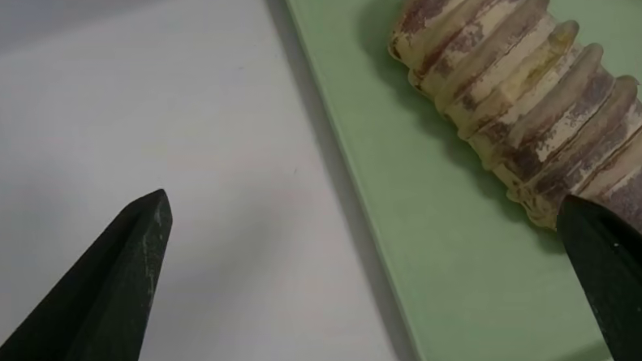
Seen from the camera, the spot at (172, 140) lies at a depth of 233 millimetres.
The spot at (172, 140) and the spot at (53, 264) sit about 73 millimetres from each other.
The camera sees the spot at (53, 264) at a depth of 218 millimetres.
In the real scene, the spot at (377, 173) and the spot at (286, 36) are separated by 76 millimetres, point to point.
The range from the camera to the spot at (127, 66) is 237 millimetres.
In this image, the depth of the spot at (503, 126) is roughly 214 millimetres.
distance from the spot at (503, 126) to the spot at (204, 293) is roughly 143 millimetres
